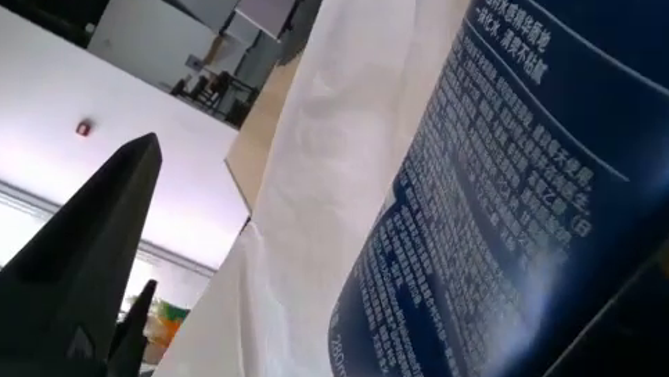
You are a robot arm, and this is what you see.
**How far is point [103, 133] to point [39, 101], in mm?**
about 395 mm

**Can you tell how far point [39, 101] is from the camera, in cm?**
about 252 cm

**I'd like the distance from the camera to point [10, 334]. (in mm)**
about 64 mm

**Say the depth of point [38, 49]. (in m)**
about 2.45 m

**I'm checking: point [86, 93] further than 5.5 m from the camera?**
no

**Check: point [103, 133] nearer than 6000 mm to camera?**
yes

